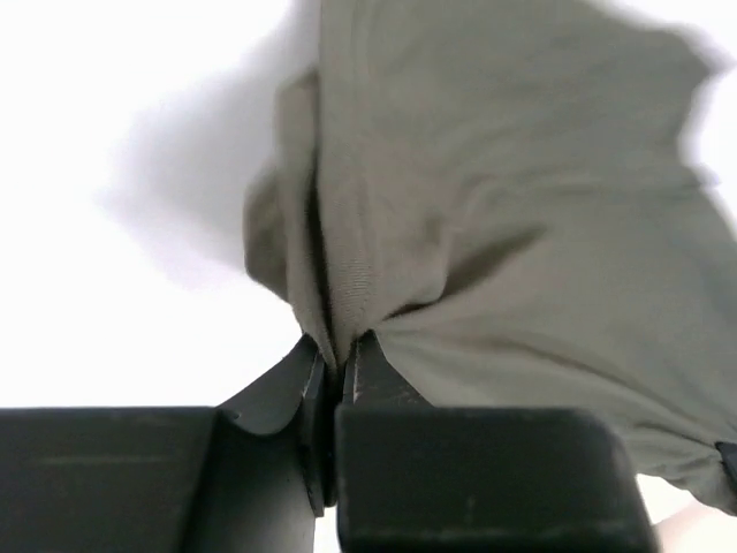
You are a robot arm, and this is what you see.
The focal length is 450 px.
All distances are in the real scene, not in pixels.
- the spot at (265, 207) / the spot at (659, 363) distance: 31 cm
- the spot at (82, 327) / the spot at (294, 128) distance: 16 cm
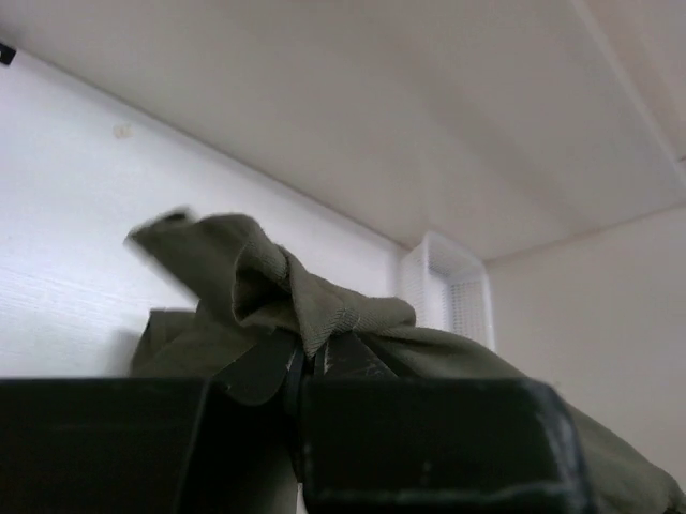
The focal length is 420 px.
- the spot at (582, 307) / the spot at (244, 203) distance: 73 cm
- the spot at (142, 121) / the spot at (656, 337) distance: 99 cm
